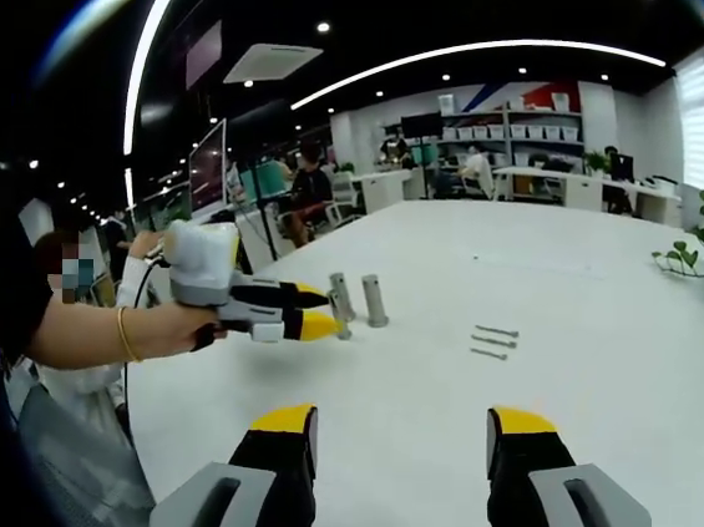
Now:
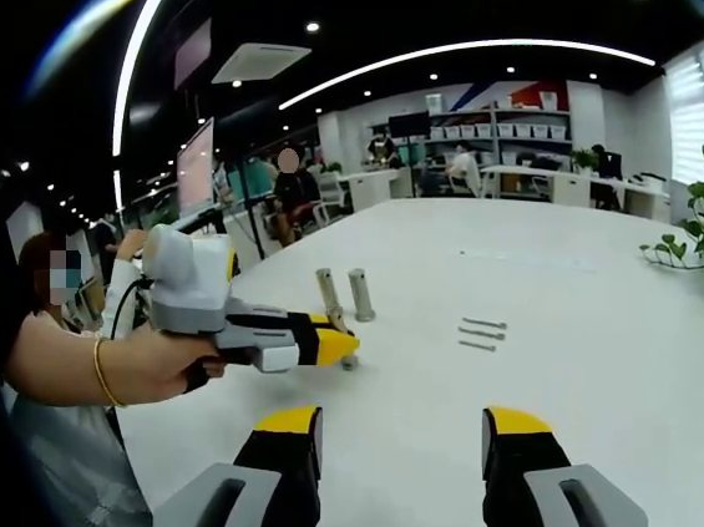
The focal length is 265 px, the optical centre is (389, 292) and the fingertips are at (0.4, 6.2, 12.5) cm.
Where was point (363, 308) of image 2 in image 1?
[376, 314]
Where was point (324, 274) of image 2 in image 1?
[337, 279]
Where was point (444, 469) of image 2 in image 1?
[449, 472]
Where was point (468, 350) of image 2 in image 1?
[479, 357]
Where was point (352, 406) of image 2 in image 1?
[360, 409]
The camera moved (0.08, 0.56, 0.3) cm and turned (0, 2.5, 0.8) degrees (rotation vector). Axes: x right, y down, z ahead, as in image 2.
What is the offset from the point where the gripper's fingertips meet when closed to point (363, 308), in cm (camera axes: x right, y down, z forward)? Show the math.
Match in image 1: (376, 314)
Lens distortion: small
With the camera's turn undone = (376, 314) rotated by (0, -2.5, -0.8) degrees = (365, 314)
Disparity in y = 314 - 308 = 6 px, too small to triangulate
Estimated depth: about 32.3 cm
Right of the camera = (x - centre x) * depth / focal length = (363 - 389) * 32.3 / 265 = -3.2 cm
Down from the camera = (y - centre y) * depth / focal length = (308 - 292) * 32.3 / 265 = 2.0 cm
From the fingertips = (right, down, depth) - fingertips = (-3.2, 2.0, 32.3) - (0.4, 6.2, 12.5) = (-3.6, -4.2, 19.8) cm
Is that point where the fingertips would close? no
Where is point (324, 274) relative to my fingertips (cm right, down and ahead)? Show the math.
Match in image 1: (337, 279)
Lens distortion: small
With the camera's turn undone = (337, 279) rotated by (0, -2.5, -0.8) degrees = (325, 280)
Disparity in y = 280 - 274 = 6 px, too small to triangulate
Estimated depth: about 32.2 cm
Right of the camera: about -8.1 cm
Down from the camera: about -2.3 cm
From the fingertips = (right, down, depth) - fingertips = (-8.1, -2.3, 32.2) - (0.4, 6.2, 12.5) = (-8.5, -8.5, 19.7) cm
Is that point where the fingertips would close? no
